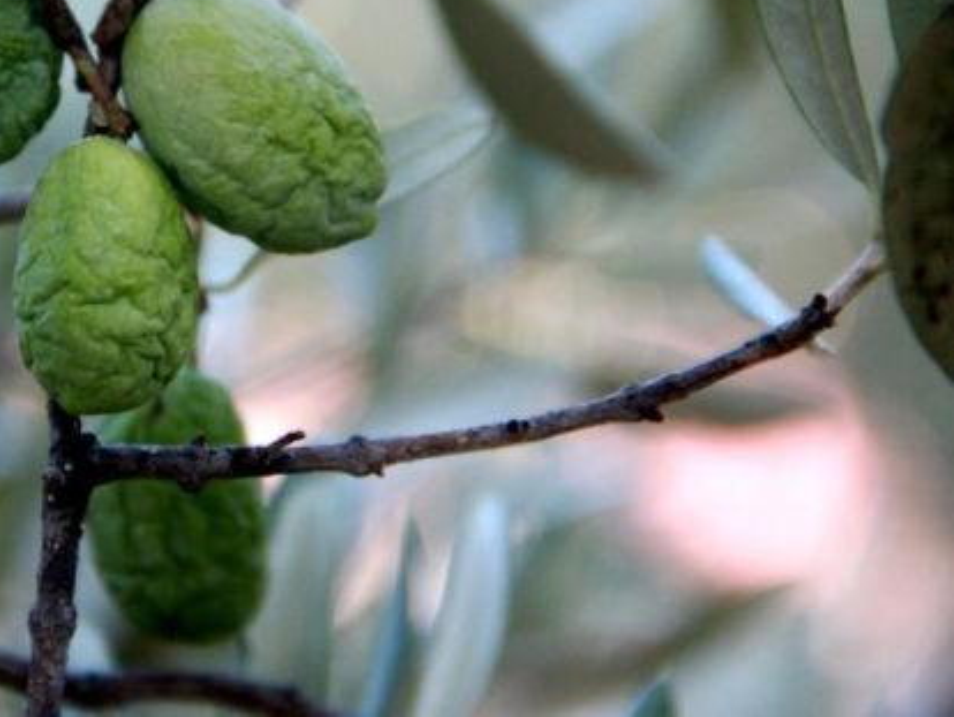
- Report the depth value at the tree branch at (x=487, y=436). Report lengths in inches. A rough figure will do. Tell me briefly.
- The camera sees the tree branch at (x=487, y=436) at a depth of 9 in.
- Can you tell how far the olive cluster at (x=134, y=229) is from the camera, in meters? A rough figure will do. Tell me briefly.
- The camera is separated from the olive cluster at (x=134, y=229) by 0.23 m.
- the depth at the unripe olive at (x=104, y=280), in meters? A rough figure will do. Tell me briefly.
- The distance between the lens and the unripe olive at (x=104, y=280) is 0.23 m.
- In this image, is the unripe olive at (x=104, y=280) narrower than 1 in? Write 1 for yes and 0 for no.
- 1
